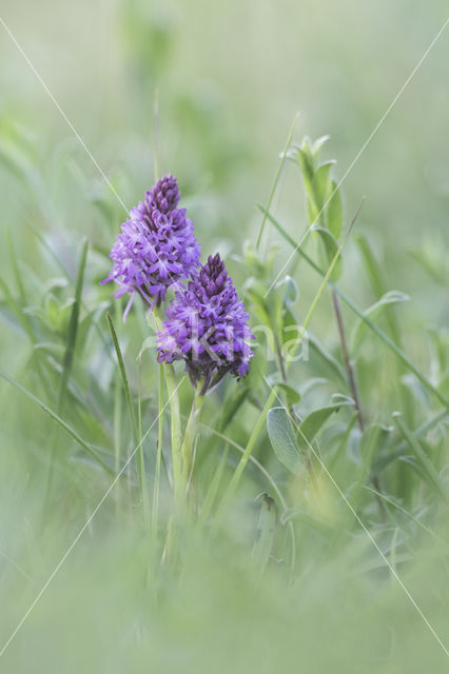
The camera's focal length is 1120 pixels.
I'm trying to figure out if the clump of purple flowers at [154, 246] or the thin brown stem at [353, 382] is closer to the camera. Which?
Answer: The clump of purple flowers.
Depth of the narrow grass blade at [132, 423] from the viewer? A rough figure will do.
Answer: 42 cm.
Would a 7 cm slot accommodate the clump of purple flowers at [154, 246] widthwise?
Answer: Yep.
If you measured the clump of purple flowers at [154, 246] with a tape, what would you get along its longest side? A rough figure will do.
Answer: 5 cm.
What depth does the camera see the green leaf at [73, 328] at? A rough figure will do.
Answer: 47 cm.
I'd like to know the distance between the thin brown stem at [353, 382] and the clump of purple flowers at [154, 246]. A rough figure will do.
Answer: 12 cm.
